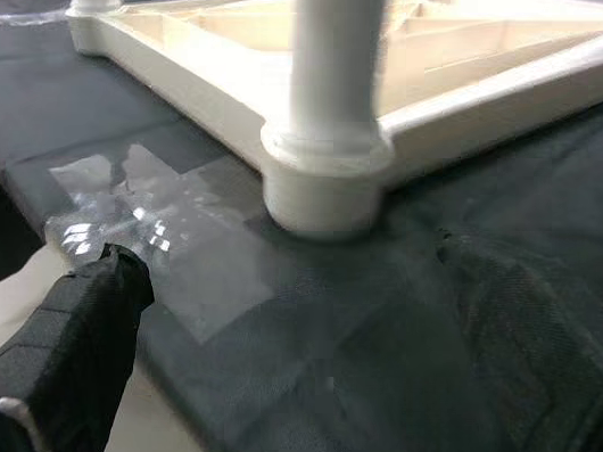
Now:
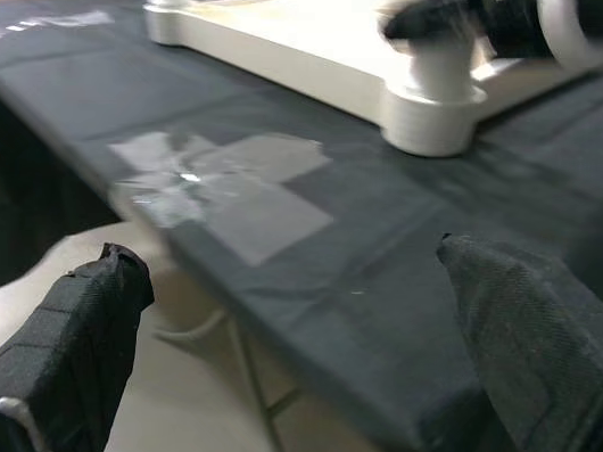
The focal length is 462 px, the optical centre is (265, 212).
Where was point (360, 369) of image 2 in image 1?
out of view
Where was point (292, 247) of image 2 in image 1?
[253, 314]
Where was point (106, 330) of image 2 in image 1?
on the gripper
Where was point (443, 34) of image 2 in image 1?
moved
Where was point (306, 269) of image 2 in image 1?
[268, 347]
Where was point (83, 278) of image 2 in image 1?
on the gripper
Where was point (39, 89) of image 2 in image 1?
out of view
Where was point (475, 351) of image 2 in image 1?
on the gripper
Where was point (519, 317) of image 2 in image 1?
on the gripper
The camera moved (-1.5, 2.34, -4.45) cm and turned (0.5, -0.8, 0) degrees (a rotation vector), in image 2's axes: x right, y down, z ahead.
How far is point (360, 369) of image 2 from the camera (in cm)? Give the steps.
Match in image 1: out of view, so can't triangulate
Estimated depth ≈ 16.1 cm
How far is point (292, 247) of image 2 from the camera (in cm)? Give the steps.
Match in image 1: (253, 314)
Lens distortion: small
Corrected for the turn = (253, 314) rotated by (-0.5, 0.8, 0) degrees = (259, 318)
Shift in y = 318 - 247 = 71 px
Pixels from centre = 318 - 212 = 106 px
Depth = (focal length * move down - pixels from centre * move ahead) / shift = (462 * 2.34 - 106 * (-4.45)) / 71 = (1081.08 - (-471.7)) / 71 = 1552.78 / 71 = 21.9 cm
